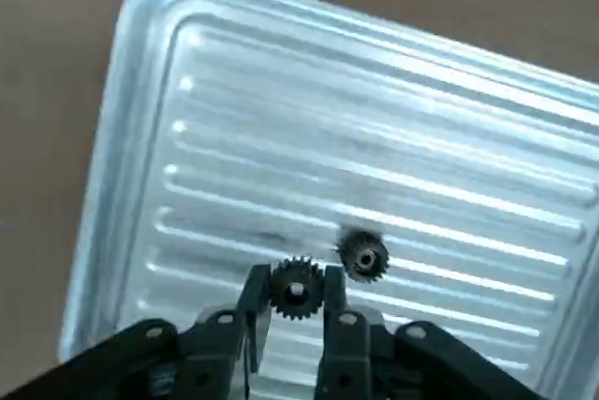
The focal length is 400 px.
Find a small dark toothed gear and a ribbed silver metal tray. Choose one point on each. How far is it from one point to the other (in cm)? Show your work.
Small dark toothed gear: pixel (296, 280), depth: about 14.3 cm
Ribbed silver metal tray: pixel (273, 119), depth: about 17.7 cm
Difference in the image plane: about 6.1 cm
Depth difference = 17.7 - 14.3 = 3.4 cm
Distance = sqrt(difference in the image plane^2 + depth difference^2) = sqrt(6.1^2 + 3.4^2) = 7.0 cm
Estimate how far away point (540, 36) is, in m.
0.181
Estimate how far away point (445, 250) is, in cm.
19.4
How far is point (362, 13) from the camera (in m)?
0.175
